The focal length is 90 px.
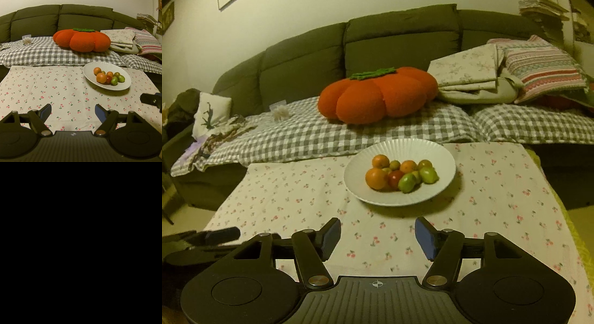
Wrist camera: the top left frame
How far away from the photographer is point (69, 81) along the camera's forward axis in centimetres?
36.9

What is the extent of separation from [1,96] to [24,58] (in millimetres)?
254

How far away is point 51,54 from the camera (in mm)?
458

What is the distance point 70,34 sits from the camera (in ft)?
1.509

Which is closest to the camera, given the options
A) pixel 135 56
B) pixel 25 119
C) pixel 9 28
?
pixel 25 119

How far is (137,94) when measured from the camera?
350 millimetres

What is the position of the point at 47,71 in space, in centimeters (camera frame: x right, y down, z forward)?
(-15.8, -4.4, 41.8)

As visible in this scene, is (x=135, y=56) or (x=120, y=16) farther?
(x=120, y=16)

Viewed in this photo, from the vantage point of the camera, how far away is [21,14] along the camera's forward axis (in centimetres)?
71.7

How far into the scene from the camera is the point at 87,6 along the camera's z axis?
791mm

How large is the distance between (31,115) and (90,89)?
0.280m

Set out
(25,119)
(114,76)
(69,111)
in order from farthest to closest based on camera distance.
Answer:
(114,76) > (69,111) > (25,119)

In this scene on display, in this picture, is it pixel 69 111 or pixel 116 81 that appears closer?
pixel 69 111

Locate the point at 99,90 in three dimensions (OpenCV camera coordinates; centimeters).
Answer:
(7.1, 3.5, 34.8)

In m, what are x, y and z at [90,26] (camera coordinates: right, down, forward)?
(0.111, -0.559, 0.842)

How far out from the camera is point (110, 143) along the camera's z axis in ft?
0.158

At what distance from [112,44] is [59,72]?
0.489 meters

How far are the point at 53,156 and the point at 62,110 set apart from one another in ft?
0.761

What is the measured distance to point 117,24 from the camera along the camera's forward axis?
0.858m

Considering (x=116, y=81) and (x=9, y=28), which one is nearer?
(x=116, y=81)

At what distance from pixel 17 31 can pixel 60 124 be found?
1.086 m

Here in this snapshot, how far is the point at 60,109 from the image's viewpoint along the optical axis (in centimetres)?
26.3

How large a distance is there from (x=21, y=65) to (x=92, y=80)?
1.243ft
